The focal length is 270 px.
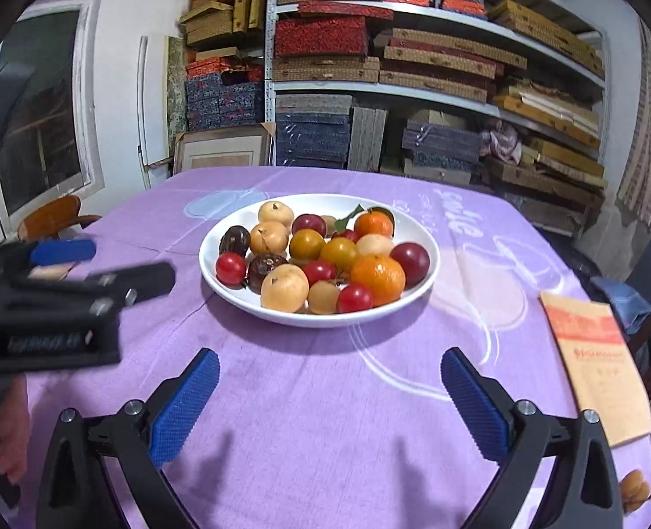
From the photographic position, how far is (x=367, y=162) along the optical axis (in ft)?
4.325

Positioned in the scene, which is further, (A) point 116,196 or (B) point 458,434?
(A) point 116,196

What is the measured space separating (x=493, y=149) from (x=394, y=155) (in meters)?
0.552

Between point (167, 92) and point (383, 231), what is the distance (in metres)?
1.664

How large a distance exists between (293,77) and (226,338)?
133.6cm

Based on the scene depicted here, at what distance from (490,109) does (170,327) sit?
1.451 m

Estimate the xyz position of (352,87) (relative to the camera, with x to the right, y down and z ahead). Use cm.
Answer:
(12.5, -85.4, 108.9)

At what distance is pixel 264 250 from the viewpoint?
0.886 ft

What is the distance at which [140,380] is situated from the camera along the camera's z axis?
164 millimetres

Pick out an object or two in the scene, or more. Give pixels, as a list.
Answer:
- tan paper booklet (597, 364)
- small tan fruit (637, 491)

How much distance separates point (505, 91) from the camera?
910mm

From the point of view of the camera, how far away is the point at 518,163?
1.063 m

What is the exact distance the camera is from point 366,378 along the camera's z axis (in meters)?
0.184

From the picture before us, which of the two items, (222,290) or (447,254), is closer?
(222,290)

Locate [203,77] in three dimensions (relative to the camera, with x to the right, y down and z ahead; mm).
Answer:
(-742, -1145, 1224)

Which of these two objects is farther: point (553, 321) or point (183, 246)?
point (183, 246)

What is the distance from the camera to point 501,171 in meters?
1.019

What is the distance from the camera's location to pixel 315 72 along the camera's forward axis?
3.489 ft
